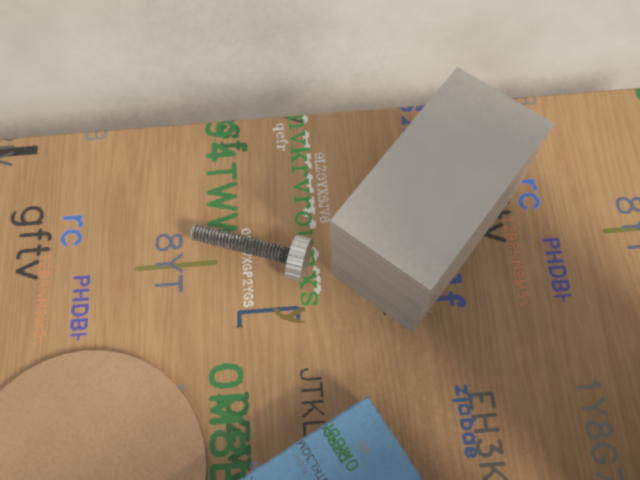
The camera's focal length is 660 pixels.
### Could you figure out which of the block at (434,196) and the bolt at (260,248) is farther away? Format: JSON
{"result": "bolt"}

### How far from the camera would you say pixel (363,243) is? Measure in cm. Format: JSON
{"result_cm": 23.3}

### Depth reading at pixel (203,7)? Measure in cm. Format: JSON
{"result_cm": 32.3}

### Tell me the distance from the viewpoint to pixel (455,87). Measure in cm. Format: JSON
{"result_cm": 25.5}

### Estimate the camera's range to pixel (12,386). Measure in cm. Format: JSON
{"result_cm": 27.4}

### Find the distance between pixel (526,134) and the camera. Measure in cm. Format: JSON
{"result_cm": 24.7}

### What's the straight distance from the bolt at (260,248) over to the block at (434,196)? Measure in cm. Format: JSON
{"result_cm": 8.3}

